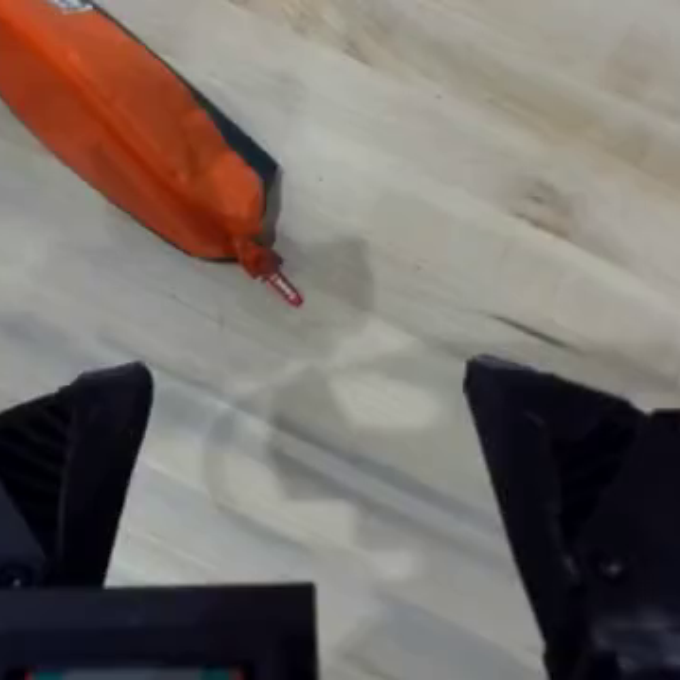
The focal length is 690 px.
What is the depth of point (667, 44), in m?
0.411
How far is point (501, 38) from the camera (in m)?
0.417
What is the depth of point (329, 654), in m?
0.428
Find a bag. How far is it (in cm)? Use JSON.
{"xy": [118, 123], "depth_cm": 34.1}
